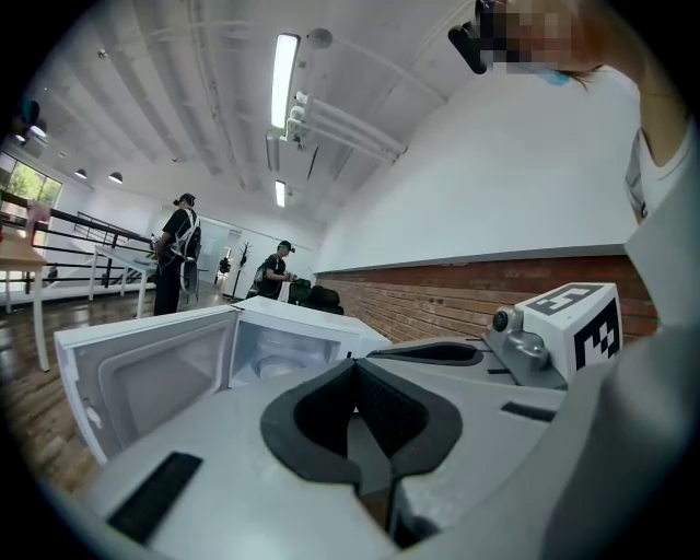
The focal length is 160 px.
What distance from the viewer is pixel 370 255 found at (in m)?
1.705

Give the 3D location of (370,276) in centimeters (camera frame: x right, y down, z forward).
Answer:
(21.9, -2.5, 186.5)

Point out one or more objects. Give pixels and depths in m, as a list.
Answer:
- plate [273, 357]: 0.559 m

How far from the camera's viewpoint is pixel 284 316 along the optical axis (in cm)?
42.4

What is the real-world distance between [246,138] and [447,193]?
367.1 cm

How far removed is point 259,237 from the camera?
4235 mm

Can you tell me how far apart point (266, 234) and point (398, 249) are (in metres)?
4.205

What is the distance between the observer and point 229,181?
12.340 feet

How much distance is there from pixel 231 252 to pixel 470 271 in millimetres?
5042

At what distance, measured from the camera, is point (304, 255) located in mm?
4676

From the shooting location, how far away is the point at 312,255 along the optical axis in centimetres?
473.1

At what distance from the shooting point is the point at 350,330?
0.474 m

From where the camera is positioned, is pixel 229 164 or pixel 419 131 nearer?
pixel 419 131

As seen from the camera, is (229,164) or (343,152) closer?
(343,152)

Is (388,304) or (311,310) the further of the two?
(388,304)

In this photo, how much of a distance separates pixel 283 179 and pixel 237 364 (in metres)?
3.326

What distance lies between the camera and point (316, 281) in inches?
182.14

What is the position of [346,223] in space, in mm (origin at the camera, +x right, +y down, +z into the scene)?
(-89, -1012, 2963)
